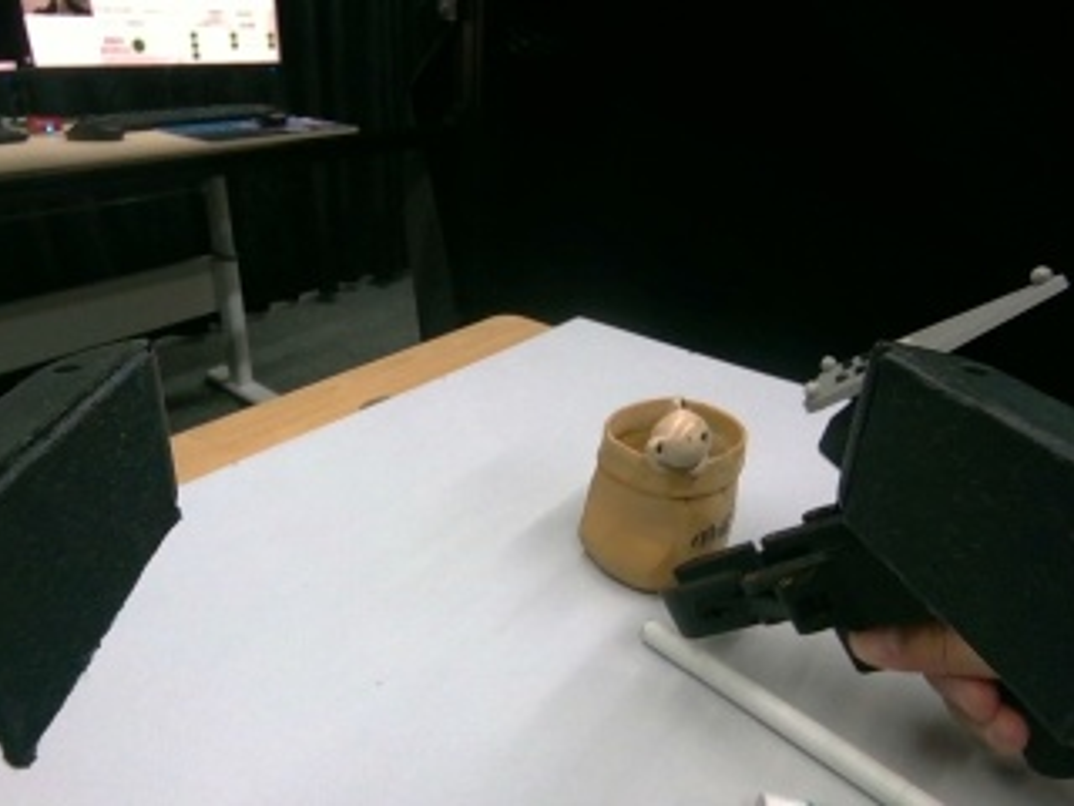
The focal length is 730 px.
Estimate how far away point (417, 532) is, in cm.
42.8
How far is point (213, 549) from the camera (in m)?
0.411
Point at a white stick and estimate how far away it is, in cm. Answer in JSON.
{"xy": [823, 747], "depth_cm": 29.5}
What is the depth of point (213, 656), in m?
0.340
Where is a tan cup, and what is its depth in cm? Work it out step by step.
Position in the image: (656, 518)
Opposite edges: (595, 477), (731, 511)
Size in pixels = √((731 - 595)² + (511 - 477)²) = 140 px
True size ≈ 7.1 cm
Depth = focal length · true size / size in pixels = 730 · 7.1 / 140 = 37.0 cm
